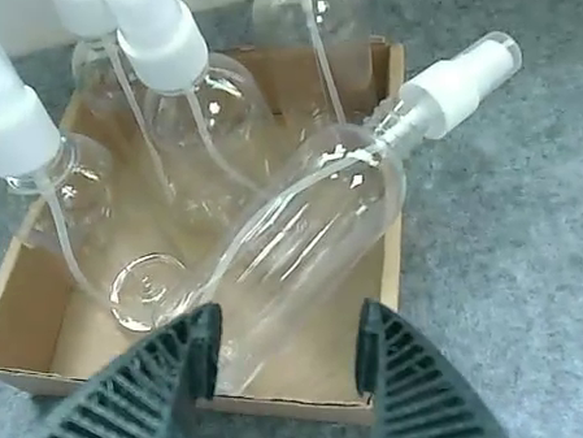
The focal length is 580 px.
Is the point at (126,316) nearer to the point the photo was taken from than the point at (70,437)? Nope
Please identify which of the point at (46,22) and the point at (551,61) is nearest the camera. The point at (551,61)
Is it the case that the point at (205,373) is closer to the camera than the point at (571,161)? Yep
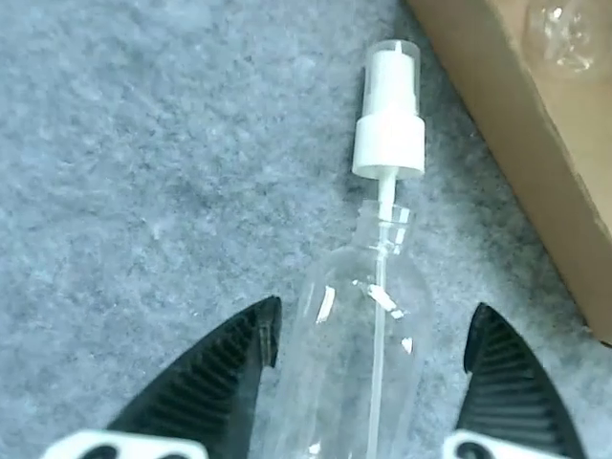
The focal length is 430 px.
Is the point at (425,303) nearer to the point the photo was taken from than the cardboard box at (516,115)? Nope
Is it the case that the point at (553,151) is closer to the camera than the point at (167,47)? Yep
